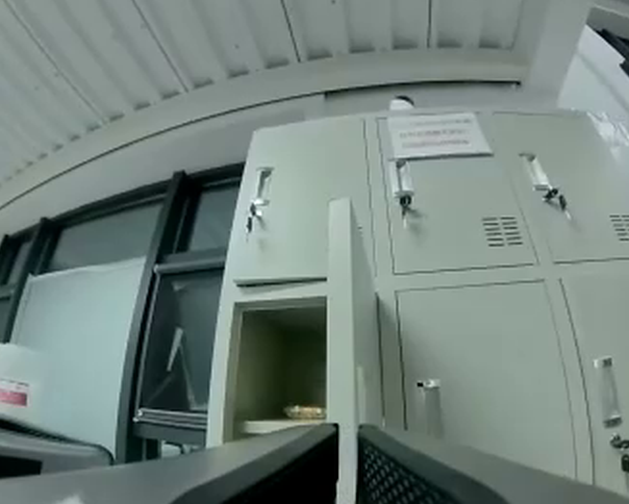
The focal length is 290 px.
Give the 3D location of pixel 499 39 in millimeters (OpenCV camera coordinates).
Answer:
(986, -1239, 1285)

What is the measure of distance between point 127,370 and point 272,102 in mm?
1598

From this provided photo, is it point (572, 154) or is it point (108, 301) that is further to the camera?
point (108, 301)

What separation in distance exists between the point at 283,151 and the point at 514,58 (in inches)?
62.38

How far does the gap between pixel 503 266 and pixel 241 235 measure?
489mm

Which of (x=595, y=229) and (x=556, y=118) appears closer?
(x=595, y=229)

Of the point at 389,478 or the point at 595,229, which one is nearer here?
the point at 389,478

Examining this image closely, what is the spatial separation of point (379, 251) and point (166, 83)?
6.232 feet

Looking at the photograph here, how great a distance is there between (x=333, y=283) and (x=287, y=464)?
0.476 ft

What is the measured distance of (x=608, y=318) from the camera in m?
0.34

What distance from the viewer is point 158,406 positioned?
1.31 meters

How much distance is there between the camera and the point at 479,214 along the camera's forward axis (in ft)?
1.60

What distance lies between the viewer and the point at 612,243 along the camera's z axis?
0.39 m

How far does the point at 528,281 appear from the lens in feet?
1.34

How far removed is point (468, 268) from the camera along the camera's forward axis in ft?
1.46

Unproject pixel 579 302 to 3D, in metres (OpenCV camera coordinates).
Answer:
(0.440, 0.072, 0.365)

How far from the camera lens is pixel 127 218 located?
207.9cm

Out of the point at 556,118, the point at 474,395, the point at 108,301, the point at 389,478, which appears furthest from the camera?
the point at 108,301

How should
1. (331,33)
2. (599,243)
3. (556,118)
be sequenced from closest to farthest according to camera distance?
1. (599,243)
2. (556,118)
3. (331,33)

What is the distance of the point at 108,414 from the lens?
128.9cm

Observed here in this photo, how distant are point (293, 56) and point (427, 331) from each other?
5.619 feet

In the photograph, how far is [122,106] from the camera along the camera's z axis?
1773mm

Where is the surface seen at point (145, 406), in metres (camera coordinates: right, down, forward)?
(-0.856, 0.732, 1.220)
